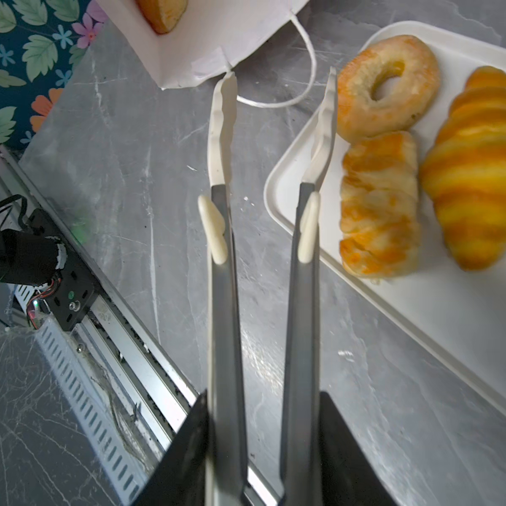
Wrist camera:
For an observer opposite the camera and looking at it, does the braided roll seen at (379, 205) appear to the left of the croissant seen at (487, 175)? no
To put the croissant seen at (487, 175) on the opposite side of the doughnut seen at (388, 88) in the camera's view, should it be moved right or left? left
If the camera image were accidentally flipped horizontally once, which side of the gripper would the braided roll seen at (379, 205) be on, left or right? left
